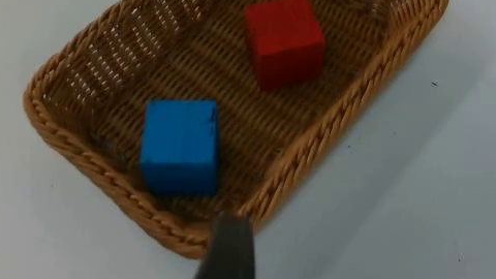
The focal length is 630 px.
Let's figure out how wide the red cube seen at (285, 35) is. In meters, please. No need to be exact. I'd estimate 0.05 meters.
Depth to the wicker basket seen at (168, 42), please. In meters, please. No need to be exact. It's 0.52 meters away.
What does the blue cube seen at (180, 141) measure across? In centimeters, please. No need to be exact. Something like 5 centimeters.
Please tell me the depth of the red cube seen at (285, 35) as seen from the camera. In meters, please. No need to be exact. Looks like 0.46 meters.
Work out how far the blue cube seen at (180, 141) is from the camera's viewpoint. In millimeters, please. Roughly 418 millimeters from the viewpoint.
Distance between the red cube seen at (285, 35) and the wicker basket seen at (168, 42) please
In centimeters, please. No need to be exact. roughly 11 centimeters
